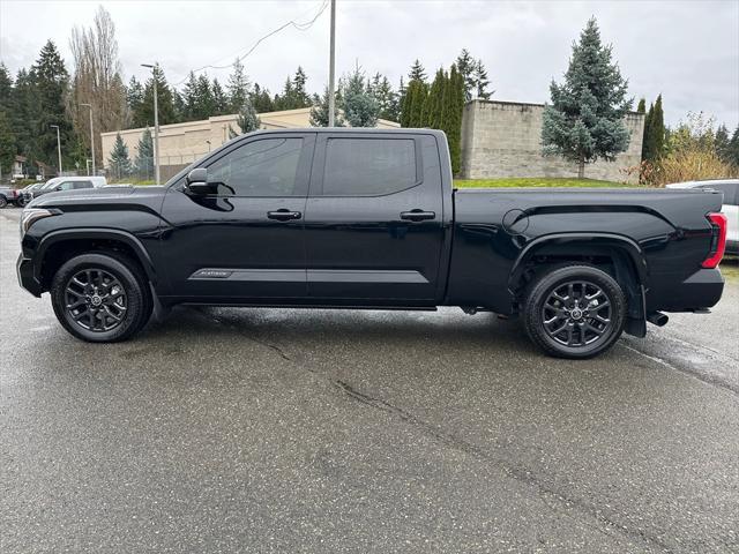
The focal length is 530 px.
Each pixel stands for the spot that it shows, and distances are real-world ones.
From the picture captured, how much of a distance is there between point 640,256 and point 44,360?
5.05 m

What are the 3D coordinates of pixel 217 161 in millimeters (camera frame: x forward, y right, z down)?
(4699, -1347, -1030)

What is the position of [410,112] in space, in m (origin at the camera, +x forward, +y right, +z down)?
(29.75, 2.30, -9.24)

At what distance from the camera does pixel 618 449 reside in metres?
3.09

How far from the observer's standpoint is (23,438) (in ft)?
10.2

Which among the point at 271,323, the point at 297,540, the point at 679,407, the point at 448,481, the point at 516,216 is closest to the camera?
the point at 297,540

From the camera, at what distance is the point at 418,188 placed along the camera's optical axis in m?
4.57

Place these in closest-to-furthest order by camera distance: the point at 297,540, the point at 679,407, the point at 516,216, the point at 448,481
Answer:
the point at 297,540 → the point at 448,481 → the point at 679,407 → the point at 516,216

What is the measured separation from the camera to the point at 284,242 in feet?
15.1

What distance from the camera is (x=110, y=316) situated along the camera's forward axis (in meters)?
4.85

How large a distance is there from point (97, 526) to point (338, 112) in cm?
2618

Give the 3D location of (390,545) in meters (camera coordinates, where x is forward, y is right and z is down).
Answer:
(2.24, 0.09, 1.14)

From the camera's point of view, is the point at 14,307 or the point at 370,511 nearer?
the point at 370,511

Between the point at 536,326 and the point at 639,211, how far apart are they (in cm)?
126

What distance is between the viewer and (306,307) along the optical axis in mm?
4789

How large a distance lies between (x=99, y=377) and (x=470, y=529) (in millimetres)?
3053

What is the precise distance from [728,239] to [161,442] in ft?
33.3

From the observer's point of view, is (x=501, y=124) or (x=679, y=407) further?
(x=501, y=124)

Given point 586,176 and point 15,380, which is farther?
point 586,176

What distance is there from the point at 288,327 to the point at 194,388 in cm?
172

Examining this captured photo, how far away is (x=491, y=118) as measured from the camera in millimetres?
28000

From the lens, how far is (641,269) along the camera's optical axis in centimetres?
442

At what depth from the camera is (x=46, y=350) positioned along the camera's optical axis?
4715 mm
